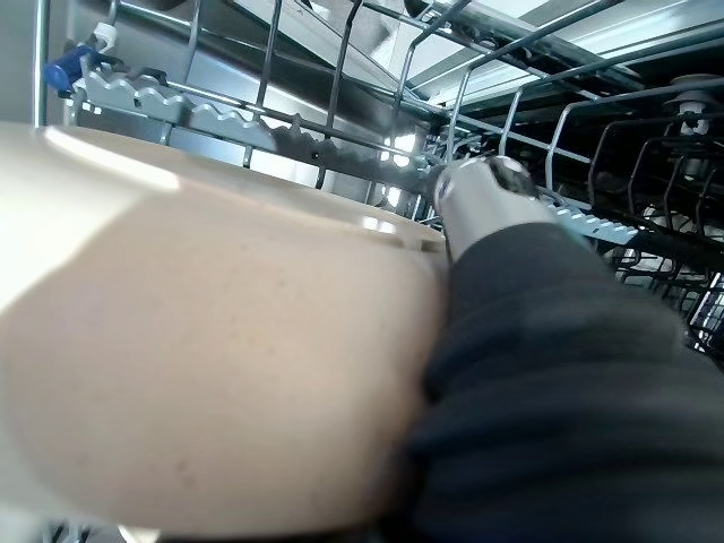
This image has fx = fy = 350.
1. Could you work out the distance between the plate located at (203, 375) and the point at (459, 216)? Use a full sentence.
The point at (459, 216) lies at a distance from the plate located at (203, 375) of about 6.4cm.
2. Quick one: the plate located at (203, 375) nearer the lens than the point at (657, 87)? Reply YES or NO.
YES
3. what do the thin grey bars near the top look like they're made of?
metal wire, possibly coated
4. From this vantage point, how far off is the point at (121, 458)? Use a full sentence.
The camera depth at the point at (121, 458) is 5.4cm.
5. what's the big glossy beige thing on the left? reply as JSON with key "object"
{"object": "plate"}
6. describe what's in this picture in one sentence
A close-up inside what looks like a dishwasher, with a large cream plate and a black ribbed part with a silvery tip in front of grey wire racks.
